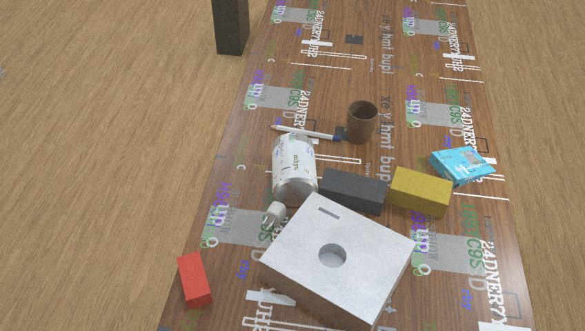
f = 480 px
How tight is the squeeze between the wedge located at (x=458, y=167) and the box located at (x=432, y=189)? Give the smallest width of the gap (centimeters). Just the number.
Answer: 2
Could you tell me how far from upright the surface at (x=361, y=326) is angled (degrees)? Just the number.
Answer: 0
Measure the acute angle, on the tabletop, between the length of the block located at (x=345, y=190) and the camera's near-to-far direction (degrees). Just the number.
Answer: 74
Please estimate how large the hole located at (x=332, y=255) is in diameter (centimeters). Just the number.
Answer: 4
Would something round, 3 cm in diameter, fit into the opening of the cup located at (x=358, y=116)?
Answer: Yes.
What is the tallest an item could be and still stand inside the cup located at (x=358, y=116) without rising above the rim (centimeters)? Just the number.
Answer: 7
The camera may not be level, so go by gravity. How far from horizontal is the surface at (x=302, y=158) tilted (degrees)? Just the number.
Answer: 20
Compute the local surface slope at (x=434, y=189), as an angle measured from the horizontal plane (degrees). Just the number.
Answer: 0
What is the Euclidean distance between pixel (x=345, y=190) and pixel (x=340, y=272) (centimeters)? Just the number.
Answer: 16
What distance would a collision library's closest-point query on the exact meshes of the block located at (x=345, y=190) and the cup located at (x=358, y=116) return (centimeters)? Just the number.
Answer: 10
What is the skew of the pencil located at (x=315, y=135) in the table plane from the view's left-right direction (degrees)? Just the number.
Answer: 14
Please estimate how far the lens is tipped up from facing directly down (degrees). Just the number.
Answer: 42
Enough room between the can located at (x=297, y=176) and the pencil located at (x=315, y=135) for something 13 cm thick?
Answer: No.
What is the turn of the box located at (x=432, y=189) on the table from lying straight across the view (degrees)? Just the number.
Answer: 21
